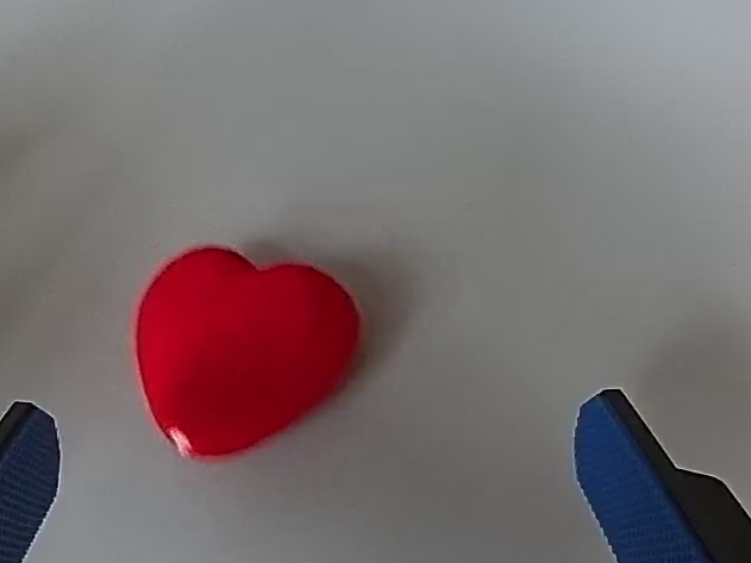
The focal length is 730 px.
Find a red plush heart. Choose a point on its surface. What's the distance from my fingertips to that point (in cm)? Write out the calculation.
Where the fingertips would meet: pixel (323, 415), depth ≈ 12.9 cm
Red plush heart: pixel (237, 344), depth ≈ 14.1 cm
Ahead = object depth - fingertip depth = 14.1 - 12.9 = 1.2 cm
Right of the fingertips ≈ -1.7 cm
Down from the fingertips ≈ -1.1 cm
Distance = sqrt(ahead^2 + right^2 + down^2) = sqrt(1.2^2 + (-1.7)^2 + (-1.1)^2) = 2.4 cm
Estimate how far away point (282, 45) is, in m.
0.237
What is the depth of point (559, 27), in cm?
21.7
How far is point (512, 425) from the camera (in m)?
0.142
